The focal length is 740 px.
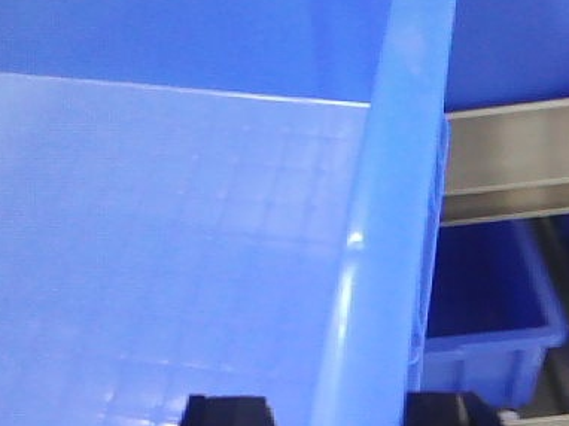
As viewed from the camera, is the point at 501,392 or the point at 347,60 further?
the point at 501,392

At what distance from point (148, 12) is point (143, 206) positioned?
8.8 centimetres

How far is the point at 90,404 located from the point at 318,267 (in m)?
0.109

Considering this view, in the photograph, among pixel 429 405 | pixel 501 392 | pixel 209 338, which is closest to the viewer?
pixel 429 405

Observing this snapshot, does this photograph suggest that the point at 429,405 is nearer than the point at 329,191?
Yes

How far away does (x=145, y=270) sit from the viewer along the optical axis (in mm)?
319

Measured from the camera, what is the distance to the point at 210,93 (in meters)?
0.372

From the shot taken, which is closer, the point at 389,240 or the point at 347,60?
the point at 389,240

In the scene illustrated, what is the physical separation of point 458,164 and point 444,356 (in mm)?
381

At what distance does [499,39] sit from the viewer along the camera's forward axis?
430 mm

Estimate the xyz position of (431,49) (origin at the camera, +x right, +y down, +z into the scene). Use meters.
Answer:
(0.038, -0.042, 0.191)

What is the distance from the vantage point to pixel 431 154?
0.541 ft

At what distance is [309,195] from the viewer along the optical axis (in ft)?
1.108

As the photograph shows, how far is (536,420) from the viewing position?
0.904 meters

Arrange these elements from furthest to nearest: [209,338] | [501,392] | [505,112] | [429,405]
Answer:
[501,392] → [505,112] → [209,338] → [429,405]

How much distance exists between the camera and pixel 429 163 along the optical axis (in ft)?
0.534

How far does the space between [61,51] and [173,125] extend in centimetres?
6.9

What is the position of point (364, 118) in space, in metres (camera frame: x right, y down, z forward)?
(0.039, -0.047, 0.364)

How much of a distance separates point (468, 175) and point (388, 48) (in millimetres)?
322

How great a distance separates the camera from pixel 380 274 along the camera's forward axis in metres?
0.137

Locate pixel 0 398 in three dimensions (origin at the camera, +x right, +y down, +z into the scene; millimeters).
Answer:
(-110, 72, 293)

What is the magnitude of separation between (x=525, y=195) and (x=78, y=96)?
306mm

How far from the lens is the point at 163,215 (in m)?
0.334
